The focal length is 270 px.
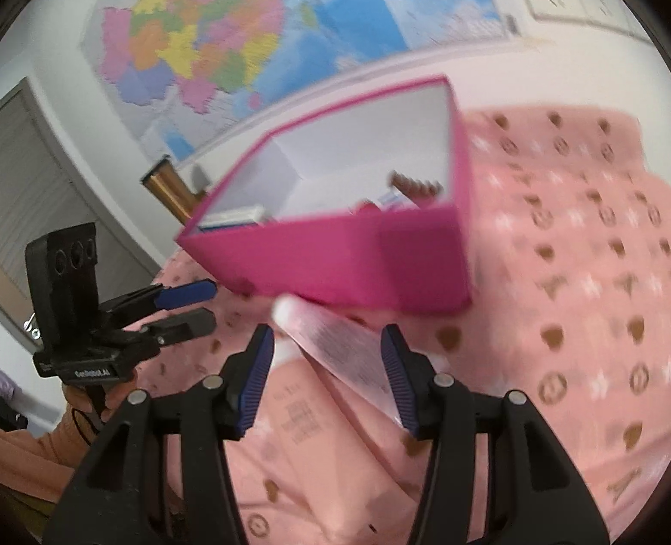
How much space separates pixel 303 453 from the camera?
0.140m

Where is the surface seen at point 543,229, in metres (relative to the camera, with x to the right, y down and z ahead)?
(0.186, -0.036, 0.181)

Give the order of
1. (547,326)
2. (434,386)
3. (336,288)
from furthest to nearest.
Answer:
(336,288) > (547,326) > (434,386)

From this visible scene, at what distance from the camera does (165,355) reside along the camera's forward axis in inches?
11.96

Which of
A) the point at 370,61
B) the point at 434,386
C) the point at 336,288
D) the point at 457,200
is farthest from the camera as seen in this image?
the point at 370,61

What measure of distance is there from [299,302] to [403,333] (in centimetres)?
9.1

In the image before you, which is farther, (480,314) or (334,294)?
(334,294)

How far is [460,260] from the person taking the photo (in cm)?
13.4

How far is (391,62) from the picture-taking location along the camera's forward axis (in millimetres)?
259

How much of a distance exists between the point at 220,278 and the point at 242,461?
0.692 feet

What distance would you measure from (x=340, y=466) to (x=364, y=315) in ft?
0.406

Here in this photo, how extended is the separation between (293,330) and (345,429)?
0.304 feet

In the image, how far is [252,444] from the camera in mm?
176

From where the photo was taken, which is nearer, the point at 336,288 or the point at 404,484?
the point at 404,484

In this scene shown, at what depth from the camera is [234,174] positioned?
1.092 feet

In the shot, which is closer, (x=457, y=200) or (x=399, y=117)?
(x=457, y=200)

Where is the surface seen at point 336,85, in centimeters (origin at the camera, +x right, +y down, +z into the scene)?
(0.4, -27.1, 31.5)

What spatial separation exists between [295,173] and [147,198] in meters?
0.814

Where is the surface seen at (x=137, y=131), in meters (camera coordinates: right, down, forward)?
(-0.583, -0.414, 0.532)

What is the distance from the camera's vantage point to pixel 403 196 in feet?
0.829

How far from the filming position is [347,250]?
16.3cm

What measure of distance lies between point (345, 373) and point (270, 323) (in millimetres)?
114

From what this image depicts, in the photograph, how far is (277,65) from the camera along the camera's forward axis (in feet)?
1.011
